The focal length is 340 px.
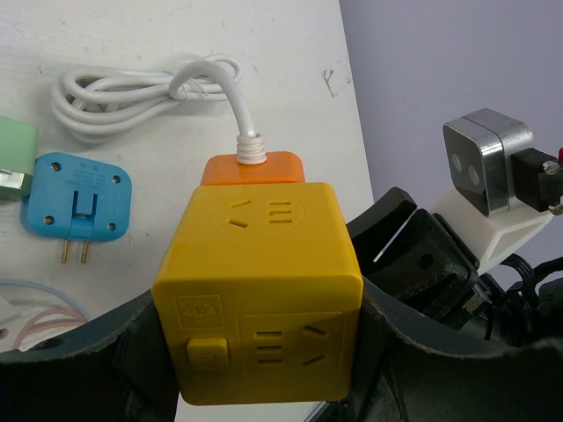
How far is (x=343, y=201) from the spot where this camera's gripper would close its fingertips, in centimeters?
41.1

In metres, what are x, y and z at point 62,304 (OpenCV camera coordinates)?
(-0.153, 0.062, 0.232)

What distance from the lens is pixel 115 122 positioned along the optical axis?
25.7cm

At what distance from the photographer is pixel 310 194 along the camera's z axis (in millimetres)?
131

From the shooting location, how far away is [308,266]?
0.095 meters

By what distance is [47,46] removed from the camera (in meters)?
0.240

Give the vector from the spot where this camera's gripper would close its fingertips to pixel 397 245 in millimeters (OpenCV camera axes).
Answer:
(71, -6, 48)

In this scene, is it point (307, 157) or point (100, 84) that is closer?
point (100, 84)

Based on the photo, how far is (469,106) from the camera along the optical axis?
0.570 meters

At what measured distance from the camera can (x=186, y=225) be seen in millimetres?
112

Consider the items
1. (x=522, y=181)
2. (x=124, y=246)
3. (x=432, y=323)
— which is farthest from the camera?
(x=124, y=246)

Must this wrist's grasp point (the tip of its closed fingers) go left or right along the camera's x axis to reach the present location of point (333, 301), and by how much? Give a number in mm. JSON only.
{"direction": "right", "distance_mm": 21}

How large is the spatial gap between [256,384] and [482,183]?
0.411ft

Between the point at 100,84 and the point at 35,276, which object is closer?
the point at 35,276

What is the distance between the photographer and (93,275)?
0.815 feet

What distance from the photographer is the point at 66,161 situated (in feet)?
0.747

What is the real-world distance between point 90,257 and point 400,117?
1.865 feet

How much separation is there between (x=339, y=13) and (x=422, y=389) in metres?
0.667

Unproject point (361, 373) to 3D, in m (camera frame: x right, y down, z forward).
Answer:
(0.023, 0.049, 0.106)

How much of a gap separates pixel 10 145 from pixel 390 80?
0.603 m

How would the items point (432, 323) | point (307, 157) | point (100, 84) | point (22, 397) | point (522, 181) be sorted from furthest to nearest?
point (307, 157)
point (100, 84)
point (522, 181)
point (432, 323)
point (22, 397)

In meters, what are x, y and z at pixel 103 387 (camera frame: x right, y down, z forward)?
(-0.037, 0.035, 0.069)

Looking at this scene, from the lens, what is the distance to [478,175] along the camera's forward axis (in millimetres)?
151

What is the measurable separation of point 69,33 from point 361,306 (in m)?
0.288

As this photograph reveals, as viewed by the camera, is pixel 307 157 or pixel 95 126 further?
pixel 307 157

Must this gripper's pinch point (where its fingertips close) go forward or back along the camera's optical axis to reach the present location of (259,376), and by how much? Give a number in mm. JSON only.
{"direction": "back", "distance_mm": 40}
